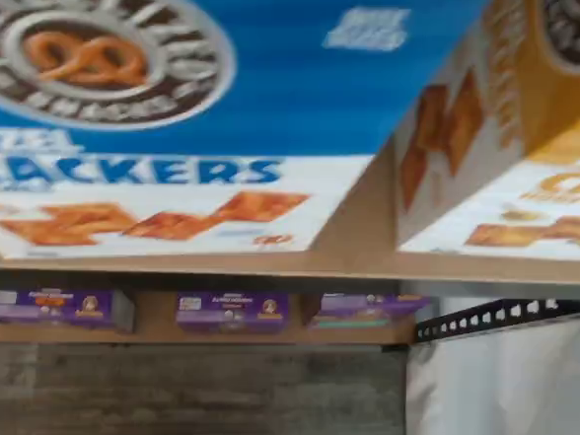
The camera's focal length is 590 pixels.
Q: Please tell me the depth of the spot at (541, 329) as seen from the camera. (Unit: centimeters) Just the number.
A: 71.8
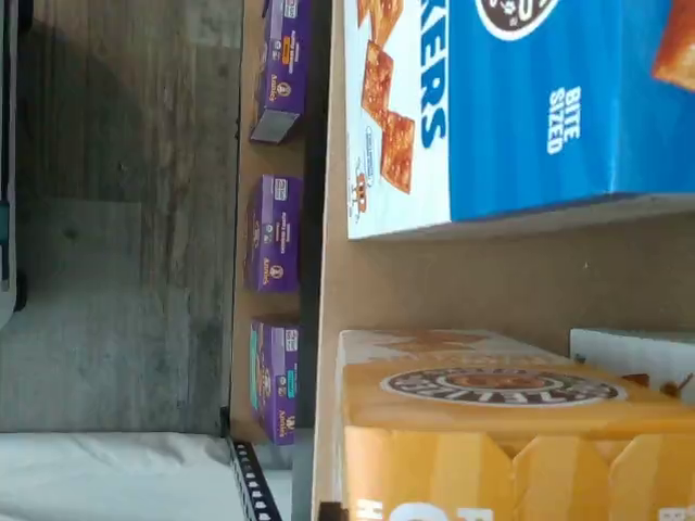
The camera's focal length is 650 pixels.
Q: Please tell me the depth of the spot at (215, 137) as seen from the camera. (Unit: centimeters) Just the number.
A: 102.8
